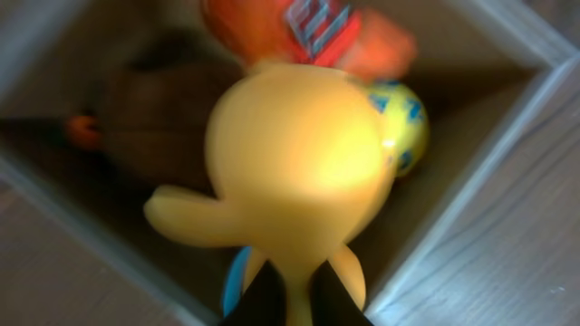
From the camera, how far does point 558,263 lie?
0.226m

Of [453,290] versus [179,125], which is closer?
[179,125]

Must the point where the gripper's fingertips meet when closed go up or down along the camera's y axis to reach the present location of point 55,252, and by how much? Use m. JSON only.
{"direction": "down", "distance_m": 0.031}

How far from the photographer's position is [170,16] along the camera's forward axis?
0.211 metres

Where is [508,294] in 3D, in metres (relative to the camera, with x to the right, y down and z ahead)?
(0.167, 0.101, 0.225)

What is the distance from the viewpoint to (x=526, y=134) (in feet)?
0.736

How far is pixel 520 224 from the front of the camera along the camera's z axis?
0.737 feet

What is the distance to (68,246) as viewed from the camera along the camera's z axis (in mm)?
213

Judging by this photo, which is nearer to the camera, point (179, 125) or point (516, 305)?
point (179, 125)

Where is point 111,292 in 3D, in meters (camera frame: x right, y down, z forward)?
(-0.133, 0.095, 0.214)

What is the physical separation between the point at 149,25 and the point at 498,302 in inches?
13.06

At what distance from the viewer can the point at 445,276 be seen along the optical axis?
222 mm

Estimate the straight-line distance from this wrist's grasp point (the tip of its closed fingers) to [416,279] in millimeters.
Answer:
167

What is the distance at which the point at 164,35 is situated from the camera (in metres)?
0.212

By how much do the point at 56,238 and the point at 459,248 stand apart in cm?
30.0

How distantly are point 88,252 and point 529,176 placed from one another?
1.107ft

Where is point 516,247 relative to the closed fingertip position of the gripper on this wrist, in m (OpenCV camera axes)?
(0.173, 0.031, 0.129)

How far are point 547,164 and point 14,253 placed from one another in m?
0.405

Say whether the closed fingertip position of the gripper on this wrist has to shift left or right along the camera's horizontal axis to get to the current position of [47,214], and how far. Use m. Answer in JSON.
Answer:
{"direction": "left", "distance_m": 0.178}

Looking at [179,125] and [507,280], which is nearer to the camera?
[179,125]

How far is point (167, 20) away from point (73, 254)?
18.4 cm

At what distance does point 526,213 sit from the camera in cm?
22.5

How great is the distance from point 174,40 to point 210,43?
0.087ft

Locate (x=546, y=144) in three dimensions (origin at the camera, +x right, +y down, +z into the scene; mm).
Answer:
(196, -15, 225)

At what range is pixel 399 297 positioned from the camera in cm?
6.4
